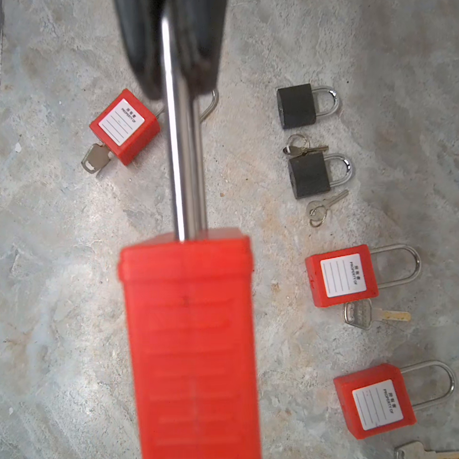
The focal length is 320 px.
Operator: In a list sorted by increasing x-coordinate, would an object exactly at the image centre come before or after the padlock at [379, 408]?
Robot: before
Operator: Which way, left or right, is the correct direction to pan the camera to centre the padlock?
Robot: right
